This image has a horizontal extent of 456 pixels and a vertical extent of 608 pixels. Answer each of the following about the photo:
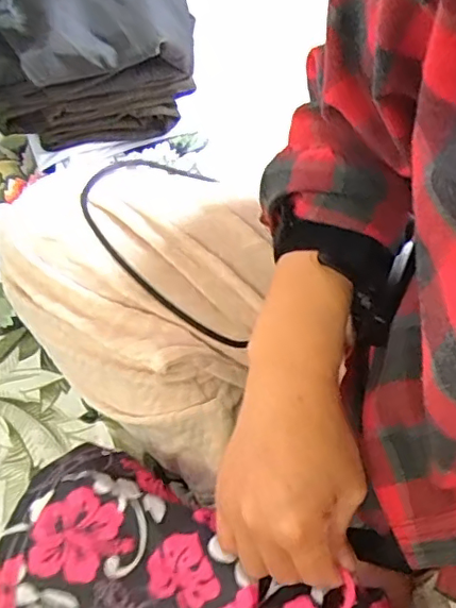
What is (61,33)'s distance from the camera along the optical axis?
48.3cm

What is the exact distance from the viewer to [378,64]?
9.83 inches

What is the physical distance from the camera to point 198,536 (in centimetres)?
37.5

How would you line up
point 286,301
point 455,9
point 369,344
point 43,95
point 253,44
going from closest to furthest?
point 455,9, point 286,301, point 369,344, point 43,95, point 253,44

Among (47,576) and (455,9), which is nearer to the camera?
(455,9)

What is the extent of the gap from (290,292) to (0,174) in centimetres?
38.2

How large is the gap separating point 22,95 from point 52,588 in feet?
1.270

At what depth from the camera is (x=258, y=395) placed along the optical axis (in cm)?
33.4

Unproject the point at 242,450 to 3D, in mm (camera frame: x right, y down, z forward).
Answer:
(9, 80, 332)

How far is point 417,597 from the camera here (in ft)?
1.466

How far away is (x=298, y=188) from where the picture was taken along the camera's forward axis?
34.6cm

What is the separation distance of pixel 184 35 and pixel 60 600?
437 mm

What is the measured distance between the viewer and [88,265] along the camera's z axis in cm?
42.2

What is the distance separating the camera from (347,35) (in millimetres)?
328

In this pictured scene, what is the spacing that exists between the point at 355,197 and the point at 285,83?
56.1cm

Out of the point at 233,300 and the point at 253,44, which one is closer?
the point at 233,300

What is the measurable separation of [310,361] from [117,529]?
0.527 ft

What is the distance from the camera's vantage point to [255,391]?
1.101 ft

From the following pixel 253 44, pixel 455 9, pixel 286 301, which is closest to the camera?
pixel 455 9

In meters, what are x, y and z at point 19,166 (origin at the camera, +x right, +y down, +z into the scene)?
(-0.204, -0.136, 0.606)

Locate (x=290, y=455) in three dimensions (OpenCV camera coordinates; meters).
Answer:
(0.034, 0.080, 0.318)

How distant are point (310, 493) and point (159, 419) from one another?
0.508ft

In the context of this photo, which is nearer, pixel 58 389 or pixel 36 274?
pixel 36 274
